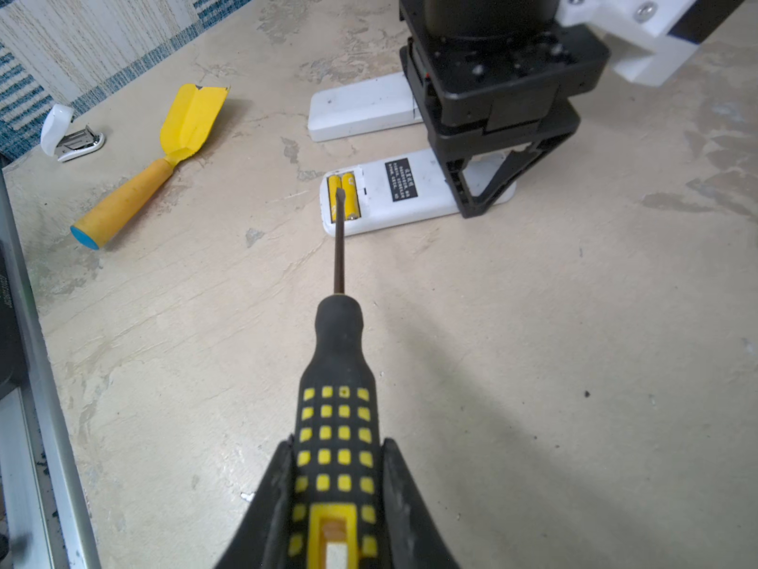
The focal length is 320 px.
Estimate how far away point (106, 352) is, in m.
0.239
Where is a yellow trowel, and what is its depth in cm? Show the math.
Pixel: (192, 113)
Edges: (88, 247), (214, 87)
Size in the image = sqrt((214 - 88)^2 + (247 - 87)^2) = 204 px
Actual size: about 20.0 cm
Distance = focal length * actual size / size in the image = 320 * 20.0 / 204 = 31.4 cm
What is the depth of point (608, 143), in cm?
22.5
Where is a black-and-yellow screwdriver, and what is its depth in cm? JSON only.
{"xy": [337, 506], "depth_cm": 6.8}
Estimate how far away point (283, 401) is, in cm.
19.2
